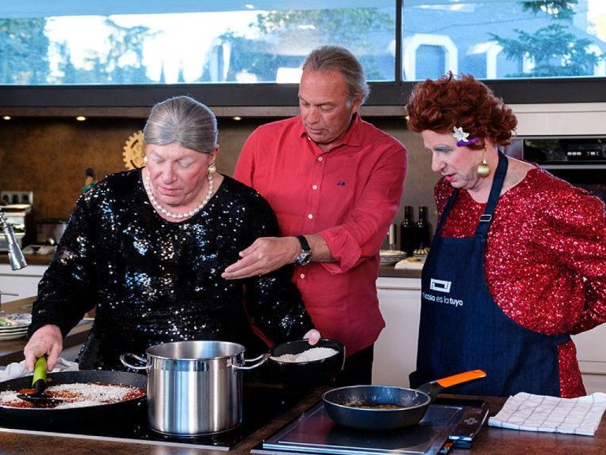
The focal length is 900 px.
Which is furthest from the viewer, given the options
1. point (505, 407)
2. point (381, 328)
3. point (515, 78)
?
point (515, 78)

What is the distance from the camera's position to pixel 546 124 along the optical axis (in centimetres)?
415

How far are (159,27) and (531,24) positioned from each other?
189 cm

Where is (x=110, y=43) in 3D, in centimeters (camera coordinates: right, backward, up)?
(-102, -478, 98)

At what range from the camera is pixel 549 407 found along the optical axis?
1674 millimetres

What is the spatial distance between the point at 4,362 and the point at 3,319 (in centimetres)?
40

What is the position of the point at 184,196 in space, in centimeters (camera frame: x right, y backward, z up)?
(-27, -204, 7)

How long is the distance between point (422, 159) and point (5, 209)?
91.9 inches

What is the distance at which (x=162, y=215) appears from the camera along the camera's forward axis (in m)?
2.07

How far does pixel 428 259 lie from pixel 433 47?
7.53 feet

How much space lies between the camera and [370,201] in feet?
8.06

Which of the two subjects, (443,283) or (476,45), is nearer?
(443,283)

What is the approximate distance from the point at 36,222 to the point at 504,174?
354 centimetres

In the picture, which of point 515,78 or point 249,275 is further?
point 515,78

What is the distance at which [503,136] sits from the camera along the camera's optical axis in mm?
2190

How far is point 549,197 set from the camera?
6.93 feet

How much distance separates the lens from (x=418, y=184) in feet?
15.8

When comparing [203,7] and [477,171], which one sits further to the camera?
[203,7]

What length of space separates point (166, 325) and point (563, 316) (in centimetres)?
92

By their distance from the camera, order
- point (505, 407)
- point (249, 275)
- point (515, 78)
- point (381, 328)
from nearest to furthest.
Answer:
point (505, 407)
point (249, 275)
point (381, 328)
point (515, 78)

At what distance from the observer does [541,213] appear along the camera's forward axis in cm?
211

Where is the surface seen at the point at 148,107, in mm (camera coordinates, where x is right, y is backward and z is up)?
(-800, -4660, 624)

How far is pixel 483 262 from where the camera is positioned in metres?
2.15
